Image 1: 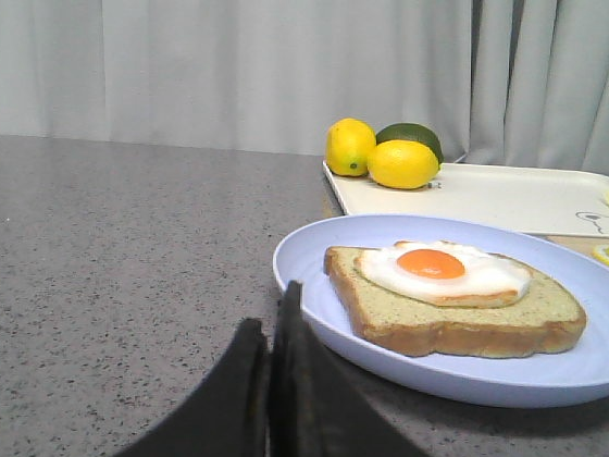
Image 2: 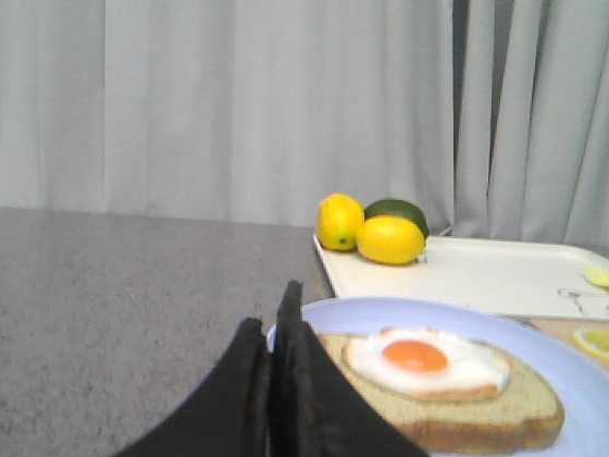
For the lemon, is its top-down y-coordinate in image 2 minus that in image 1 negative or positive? Positive
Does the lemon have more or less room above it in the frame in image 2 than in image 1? More
